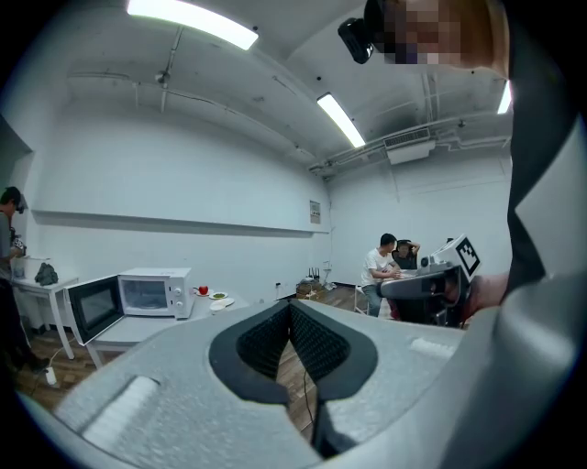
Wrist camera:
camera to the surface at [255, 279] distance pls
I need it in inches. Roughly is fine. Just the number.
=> 90
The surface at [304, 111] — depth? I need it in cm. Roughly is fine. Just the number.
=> 192
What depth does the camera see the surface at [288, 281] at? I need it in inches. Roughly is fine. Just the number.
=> 111
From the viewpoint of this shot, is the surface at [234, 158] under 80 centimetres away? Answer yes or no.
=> No
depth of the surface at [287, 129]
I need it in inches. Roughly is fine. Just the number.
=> 89
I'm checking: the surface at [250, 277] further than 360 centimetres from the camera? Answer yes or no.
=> No
